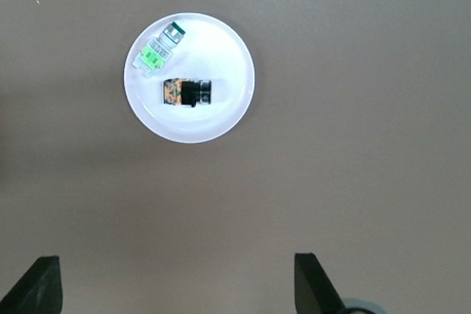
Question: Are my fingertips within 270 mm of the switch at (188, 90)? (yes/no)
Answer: No

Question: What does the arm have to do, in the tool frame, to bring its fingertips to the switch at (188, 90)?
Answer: Left 7 mm, up 51 mm and forward 396 mm

